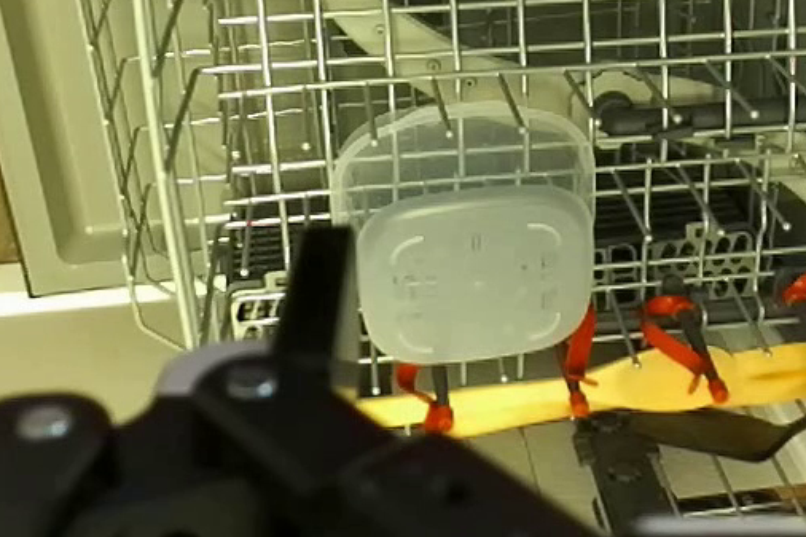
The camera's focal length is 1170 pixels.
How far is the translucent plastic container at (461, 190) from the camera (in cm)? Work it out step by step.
Actual size ≈ 15.6 cm
Edge pixels: (463, 104), (463, 360)
Size in pixels = 360 - 104 = 256 px
Distance = focal length · actual size / size in pixels = 1170 · 15.6 / 256 = 71.3 cm
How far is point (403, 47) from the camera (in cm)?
73.0
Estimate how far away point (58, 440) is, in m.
0.104
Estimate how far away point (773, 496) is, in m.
0.798
